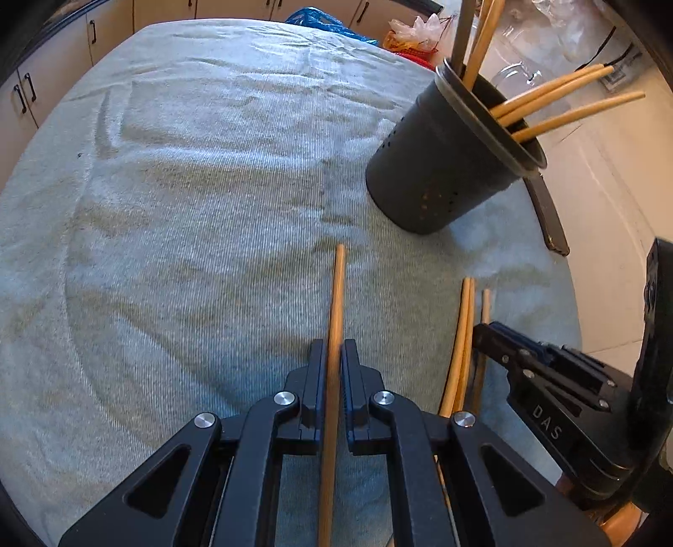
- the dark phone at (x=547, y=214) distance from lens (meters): 0.28
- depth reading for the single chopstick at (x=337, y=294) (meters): 0.14
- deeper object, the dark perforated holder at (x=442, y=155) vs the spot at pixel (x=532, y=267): spot at pixel (x=532, y=267)
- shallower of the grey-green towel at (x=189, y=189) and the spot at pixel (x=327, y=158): grey-green towel at (x=189, y=189)
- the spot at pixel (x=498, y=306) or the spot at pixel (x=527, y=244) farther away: spot at pixel (x=527, y=244)
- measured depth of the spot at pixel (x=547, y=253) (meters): 0.26
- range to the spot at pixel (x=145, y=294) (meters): 0.10
